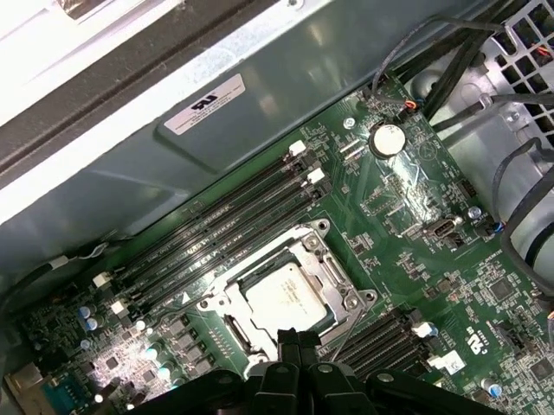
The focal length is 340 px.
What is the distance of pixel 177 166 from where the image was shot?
156 millimetres

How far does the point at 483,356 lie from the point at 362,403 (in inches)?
7.07

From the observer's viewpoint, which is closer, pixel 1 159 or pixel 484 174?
pixel 1 159

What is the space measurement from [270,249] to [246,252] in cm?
1.6

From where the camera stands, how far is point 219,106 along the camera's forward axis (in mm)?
125

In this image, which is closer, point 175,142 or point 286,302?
point 175,142

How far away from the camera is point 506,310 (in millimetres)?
222

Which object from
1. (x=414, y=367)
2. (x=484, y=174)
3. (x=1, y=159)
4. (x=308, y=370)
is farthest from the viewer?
(x=484, y=174)

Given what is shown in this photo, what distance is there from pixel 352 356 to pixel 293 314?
4.8 centimetres

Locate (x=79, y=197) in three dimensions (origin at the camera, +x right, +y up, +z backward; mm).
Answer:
(-75, 6, -129)

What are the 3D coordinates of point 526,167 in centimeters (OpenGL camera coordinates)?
(17.4, 3.1, -23.6)

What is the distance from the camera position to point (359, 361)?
22.1 centimetres

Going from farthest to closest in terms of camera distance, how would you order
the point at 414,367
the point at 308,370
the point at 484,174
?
the point at 484,174, the point at 414,367, the point at 308,370

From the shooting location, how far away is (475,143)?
238 millimetres

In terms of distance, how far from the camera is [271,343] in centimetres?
21.8

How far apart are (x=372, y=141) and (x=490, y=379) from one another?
0.569 ft

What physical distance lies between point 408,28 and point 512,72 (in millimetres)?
95

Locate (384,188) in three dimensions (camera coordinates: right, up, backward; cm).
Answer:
(7.1, 1.6, -22.5)

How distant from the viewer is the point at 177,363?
0.23 metres

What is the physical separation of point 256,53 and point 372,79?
165 mm

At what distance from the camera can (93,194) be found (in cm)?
13.4

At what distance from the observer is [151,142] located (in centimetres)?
11.6

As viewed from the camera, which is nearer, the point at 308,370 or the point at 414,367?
the point at 308,370
